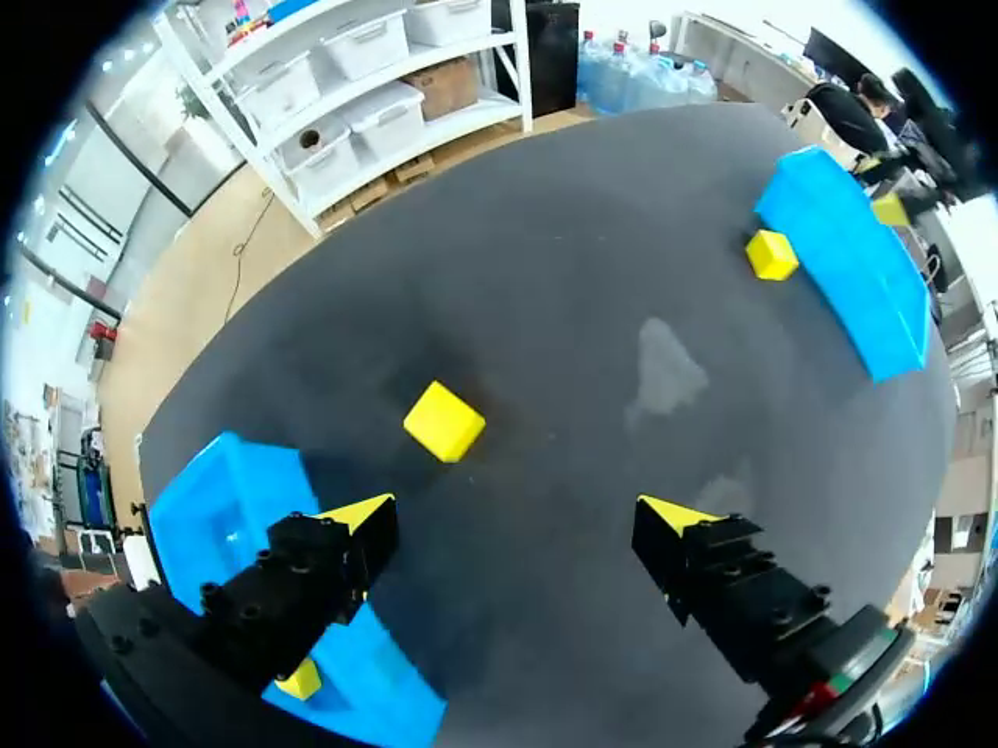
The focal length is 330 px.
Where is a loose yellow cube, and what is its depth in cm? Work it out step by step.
Pixel: (442, 421)
Edge pixels: (425, 448), (461, 401)
Apparent size = √((461 - 425)² + (448 - 401)²) = 59 px
Real size ≈ 3.1 cm
Distance from the camera = focal length · real size / apparent size = 330 · 3.1 / 59 = 17.3 cm
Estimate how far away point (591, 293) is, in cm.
21.4
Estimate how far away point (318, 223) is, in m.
1.129
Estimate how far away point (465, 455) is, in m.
0.192
